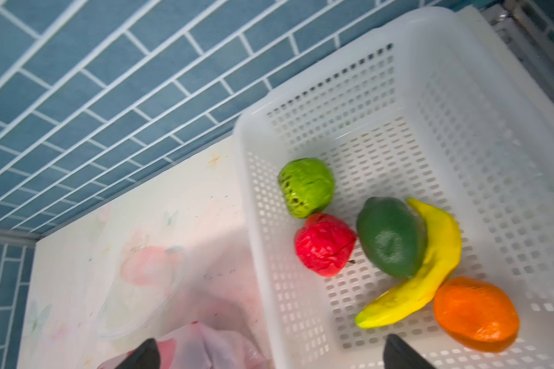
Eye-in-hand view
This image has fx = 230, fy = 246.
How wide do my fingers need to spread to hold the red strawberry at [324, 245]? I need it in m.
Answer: 0.063 metres.
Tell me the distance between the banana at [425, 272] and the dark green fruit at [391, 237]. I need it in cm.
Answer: 5.2 centimetres.
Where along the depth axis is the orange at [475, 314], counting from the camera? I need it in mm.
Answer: 207 millimetres.
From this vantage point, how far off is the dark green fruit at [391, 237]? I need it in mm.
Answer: 243 millimetres.
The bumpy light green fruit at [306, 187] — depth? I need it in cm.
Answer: 29.0 centimetres.
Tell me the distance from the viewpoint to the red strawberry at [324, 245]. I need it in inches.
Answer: 10.4 inches.
